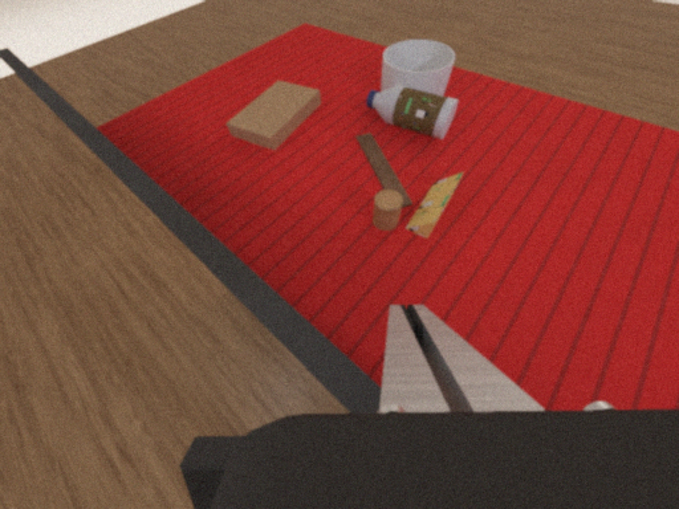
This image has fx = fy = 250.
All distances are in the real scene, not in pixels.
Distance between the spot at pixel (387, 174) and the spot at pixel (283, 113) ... 24.5 centimetres
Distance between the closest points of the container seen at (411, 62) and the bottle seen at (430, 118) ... 1.1 centimetres
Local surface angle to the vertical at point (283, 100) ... 90 degrees
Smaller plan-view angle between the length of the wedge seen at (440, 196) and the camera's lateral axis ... 57 degrees
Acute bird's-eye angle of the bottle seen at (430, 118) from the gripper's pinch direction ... 33 degrees
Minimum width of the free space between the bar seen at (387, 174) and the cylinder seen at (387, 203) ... 0.8 centimetres
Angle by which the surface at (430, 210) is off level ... 48 degrees
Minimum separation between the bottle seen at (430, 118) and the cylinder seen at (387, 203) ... 17.8 centimetres
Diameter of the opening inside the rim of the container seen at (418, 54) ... 12.9 centimetres
